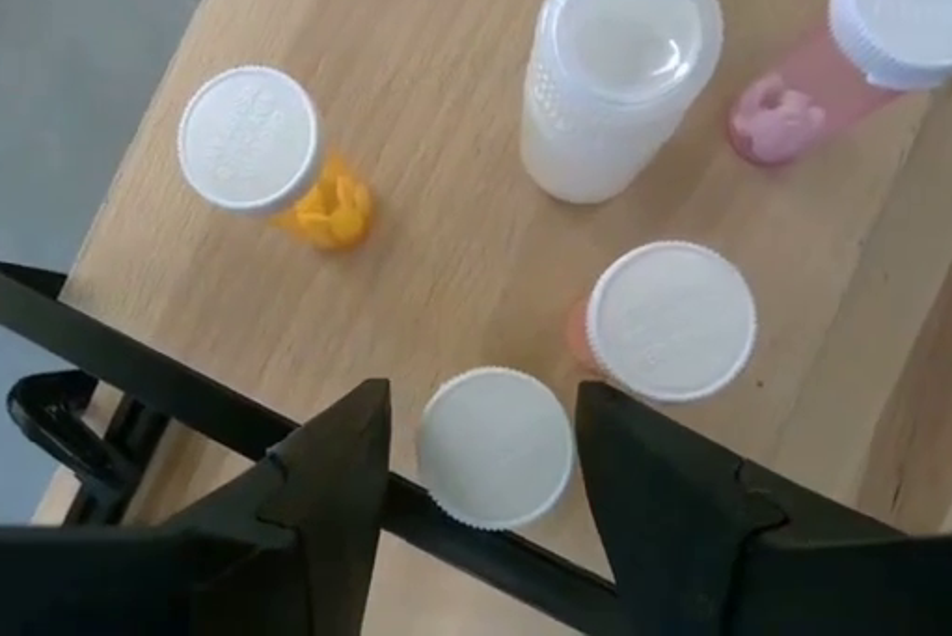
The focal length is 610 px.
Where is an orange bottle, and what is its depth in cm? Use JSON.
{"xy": [267, 148], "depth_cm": 11.0}
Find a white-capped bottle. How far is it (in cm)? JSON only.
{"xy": [490, 444], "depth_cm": 9.8}
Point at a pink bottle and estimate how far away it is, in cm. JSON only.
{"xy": [824, 88], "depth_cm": 12.2}
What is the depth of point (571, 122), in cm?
11.6
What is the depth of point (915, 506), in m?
0.28
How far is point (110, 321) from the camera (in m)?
0.17
